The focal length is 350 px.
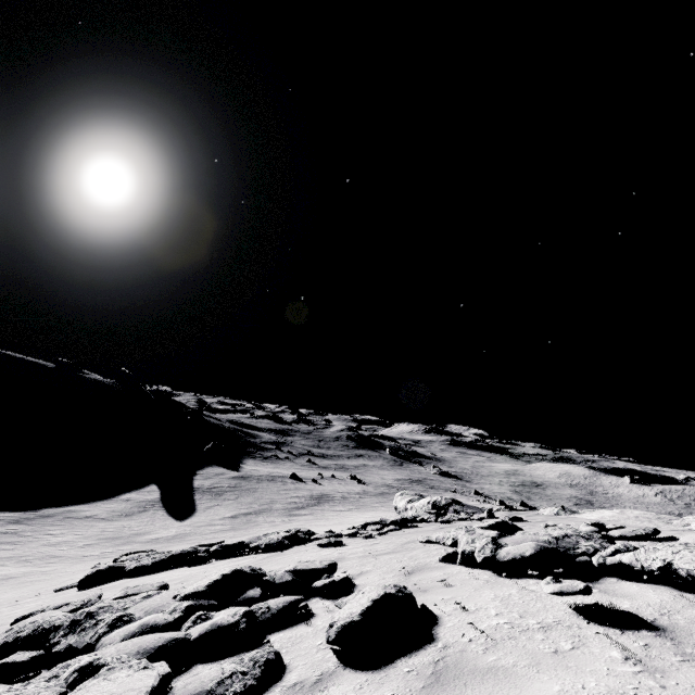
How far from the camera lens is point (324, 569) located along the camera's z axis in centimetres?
659

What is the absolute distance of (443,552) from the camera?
707cm

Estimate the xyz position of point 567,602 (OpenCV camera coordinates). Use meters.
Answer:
(2.70, 3.13, 4.27)

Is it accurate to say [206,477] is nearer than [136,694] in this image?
No

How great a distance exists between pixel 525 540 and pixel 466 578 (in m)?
1.41

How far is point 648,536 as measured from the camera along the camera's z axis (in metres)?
8.41

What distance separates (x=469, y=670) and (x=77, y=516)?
4677cm

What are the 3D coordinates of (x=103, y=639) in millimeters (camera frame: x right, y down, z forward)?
(-3412, 4081, 4863)

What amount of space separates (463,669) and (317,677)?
139 centimetres

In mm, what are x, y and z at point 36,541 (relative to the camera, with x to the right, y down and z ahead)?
(-25195, 15697, 28141)

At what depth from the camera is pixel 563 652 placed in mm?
3023

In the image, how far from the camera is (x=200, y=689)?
3221 mm

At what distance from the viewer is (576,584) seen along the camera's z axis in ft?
12.9

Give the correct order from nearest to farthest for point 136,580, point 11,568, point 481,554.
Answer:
point 481,554
point 136,580
point 11,568

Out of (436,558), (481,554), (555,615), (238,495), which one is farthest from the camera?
(238,495)

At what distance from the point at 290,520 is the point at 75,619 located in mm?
33278

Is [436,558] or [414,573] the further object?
[436,558]

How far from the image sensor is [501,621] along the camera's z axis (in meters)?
3.76

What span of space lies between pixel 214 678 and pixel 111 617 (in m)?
3.11

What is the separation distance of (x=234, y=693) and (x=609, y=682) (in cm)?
308

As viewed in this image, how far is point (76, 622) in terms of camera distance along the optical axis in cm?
574

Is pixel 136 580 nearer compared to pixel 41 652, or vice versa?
pixel 41 652

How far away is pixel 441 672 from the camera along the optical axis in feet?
9.77
